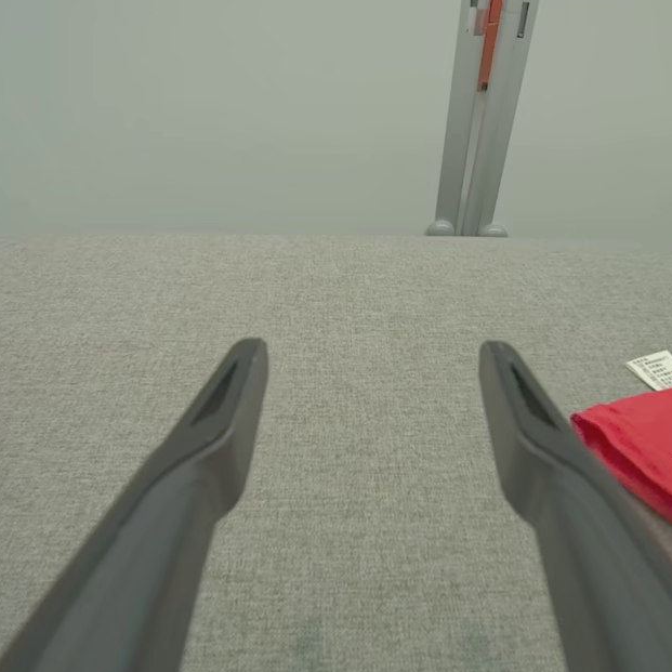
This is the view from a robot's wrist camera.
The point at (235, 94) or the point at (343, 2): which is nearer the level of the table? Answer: The point at (235, 94).
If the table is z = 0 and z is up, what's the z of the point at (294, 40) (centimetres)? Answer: ~7.2 centimetres.
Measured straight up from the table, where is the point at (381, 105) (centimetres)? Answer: ~0.0 centimetres.
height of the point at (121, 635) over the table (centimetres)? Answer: ~10.5 centimetres.
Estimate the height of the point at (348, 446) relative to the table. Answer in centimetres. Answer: ~0.0 centimetres.
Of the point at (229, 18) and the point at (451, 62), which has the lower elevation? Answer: The point at (451, 62).
